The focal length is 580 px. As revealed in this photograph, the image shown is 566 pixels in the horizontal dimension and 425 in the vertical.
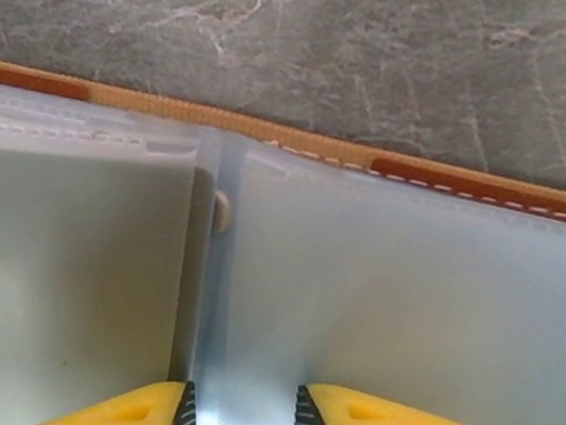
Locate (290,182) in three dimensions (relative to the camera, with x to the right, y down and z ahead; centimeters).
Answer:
(0.1, -0.4, 8.3)

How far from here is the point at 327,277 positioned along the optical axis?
86 millimetres

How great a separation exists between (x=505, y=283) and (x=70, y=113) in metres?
0.068

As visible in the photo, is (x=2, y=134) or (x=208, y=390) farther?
(x=208, y=390)

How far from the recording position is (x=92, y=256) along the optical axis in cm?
7.9

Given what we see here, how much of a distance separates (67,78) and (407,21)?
5.1cm

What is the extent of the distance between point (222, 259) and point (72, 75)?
3.8 cm

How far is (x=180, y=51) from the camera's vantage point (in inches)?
3.32

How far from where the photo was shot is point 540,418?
86mm

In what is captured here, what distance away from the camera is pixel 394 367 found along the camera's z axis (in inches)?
3.48

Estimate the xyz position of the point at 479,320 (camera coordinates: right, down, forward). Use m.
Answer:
(0.028, 0.015, 0.085)

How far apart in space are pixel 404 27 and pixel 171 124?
0.035 meters

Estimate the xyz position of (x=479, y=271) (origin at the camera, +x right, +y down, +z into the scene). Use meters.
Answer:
(0.027, 0.008, 0.083)

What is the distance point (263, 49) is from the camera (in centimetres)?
8.2

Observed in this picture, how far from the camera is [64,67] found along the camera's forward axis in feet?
0.293

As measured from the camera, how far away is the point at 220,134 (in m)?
0.084

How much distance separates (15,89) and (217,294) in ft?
0.149

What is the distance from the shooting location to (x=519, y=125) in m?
0.078

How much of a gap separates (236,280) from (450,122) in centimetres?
3.8
